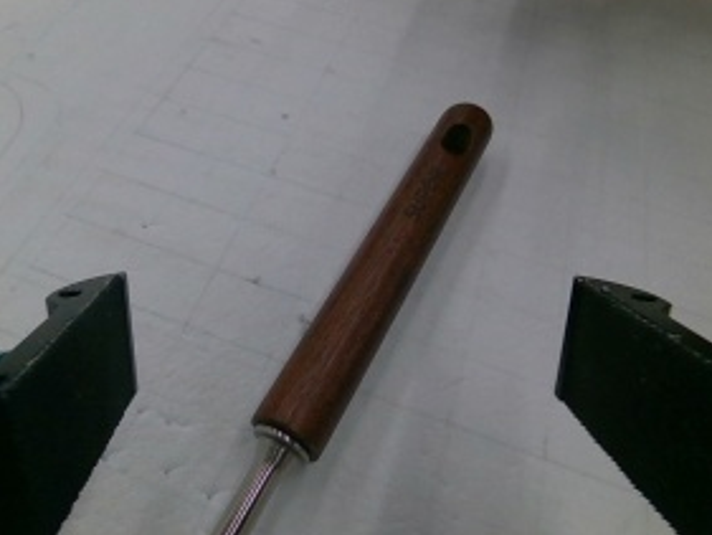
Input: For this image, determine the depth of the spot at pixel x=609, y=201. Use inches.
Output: Somewhere near 7.7 in.
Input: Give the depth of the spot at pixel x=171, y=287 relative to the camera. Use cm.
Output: Somewhere near 14.7 cm.
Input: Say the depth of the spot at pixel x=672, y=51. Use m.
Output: Depth: 0.254 m.
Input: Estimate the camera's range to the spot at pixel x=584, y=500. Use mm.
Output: Roughly 134 mm from the viewpoint.
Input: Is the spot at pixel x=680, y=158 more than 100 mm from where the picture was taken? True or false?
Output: true
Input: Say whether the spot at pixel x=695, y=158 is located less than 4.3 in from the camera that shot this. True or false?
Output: false
